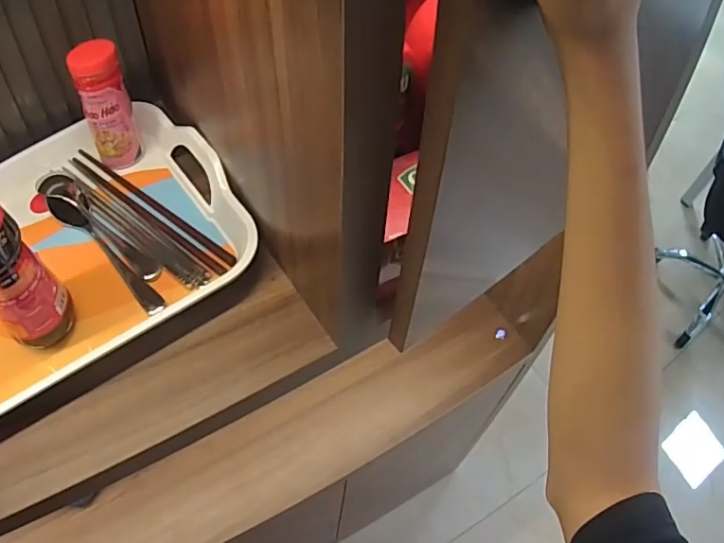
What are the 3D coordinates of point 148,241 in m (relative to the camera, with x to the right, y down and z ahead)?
(-0.188, -0.027, 0.487)

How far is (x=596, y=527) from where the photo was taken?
10.99 inches

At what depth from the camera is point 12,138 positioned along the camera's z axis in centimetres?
52.0

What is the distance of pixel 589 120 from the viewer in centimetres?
22.7

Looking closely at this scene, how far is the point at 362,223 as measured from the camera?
342 millimetres

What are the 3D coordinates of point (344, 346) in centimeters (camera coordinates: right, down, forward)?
(-1.3, 5.7, 44.1)

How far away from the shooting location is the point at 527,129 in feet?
1.022

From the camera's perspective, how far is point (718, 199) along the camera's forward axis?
5.147ft

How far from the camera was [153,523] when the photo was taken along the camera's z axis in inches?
28.80

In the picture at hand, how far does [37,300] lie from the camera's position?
37.6 centimetres

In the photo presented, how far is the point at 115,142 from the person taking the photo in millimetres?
509
